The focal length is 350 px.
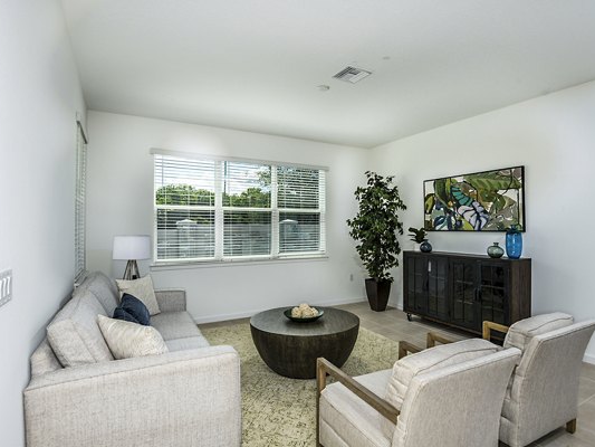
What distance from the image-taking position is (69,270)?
9.14 feet

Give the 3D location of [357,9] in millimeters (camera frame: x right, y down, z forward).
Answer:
(398, -1411, 2290)

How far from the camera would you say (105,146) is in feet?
14.1

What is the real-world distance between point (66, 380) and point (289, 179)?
14.2 ft

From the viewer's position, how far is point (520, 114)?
396 centimetres

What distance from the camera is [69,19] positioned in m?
2.44

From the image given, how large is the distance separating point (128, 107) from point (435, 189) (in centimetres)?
417

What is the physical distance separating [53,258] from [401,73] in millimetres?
3131

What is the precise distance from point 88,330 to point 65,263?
40.1 inches

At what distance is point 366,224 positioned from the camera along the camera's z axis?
5.38 meters

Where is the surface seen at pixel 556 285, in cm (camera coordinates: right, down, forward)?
(274, 65, 365)

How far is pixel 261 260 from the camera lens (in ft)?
17.1

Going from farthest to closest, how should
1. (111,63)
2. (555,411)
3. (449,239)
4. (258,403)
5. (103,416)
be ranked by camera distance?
(449,239)
(111,63)
(258,403)
(555,411)
(103,416)

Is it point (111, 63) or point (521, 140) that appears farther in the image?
point (521, 140)

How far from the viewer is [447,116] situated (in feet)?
14.8

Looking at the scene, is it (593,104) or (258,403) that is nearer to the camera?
(258,403)

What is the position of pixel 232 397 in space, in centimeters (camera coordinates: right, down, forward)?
(-33, 89, 178)

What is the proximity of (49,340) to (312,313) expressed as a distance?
2.01m

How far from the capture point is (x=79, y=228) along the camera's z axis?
11.3ft

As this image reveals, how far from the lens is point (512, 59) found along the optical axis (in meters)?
2.94

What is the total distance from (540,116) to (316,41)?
9.02 feet

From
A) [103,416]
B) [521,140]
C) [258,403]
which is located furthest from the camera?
[521,140]

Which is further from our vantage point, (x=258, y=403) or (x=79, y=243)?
(x=79, y=243)
